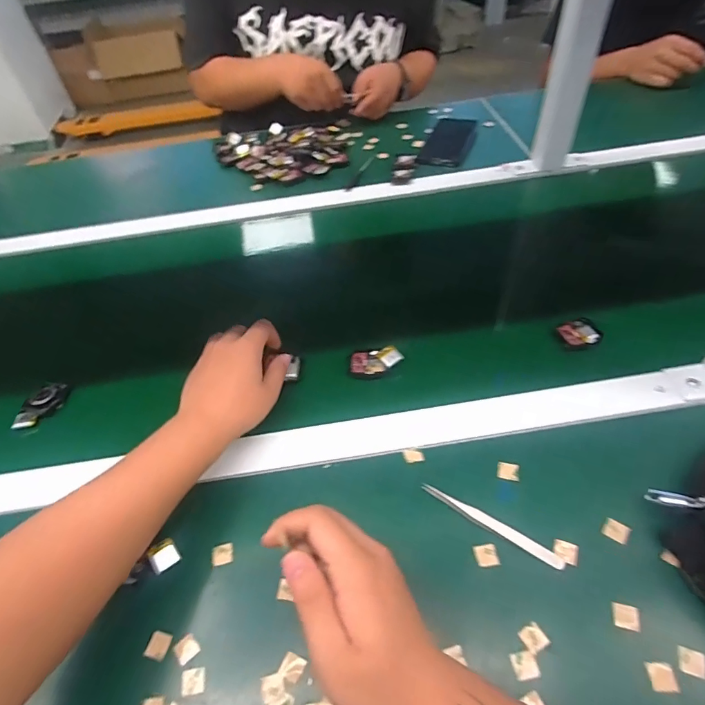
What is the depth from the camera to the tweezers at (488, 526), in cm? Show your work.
Opposite edges: (423, 485), (565, 567)
Real span across the view: about 13.4 cm
Span in pixels = sqrt((565 - 423)^2 + (567 - 485)^2) = 164 px
Focal length: about 440 px
Distance = focal length * real span / span in pixels = 440 * 13.4 / 164 = 36.0 cm
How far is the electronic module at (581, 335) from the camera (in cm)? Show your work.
Opposite edges: (558, 339), (599, 330)
Real span across the view: about 4.6 cm
Span in pixels = sqrt((599 - 558)^2 + (339 - 330)^2) = 42 px
Distance = focal length * real span / span in pixels = 440 * 4.6 / 42 = 48.2 cm
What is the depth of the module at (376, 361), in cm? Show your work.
Opposite edges: (348, 367), (404, 358)
Real span across the view: about 6.0 cm
Span in pixels = sqrt((404 - 348)^2 + (367 - 358)^2) = 57 px
Distance = focal length * real span / span in pixels = 440 * 6.0 / 57 = 46.3 cm
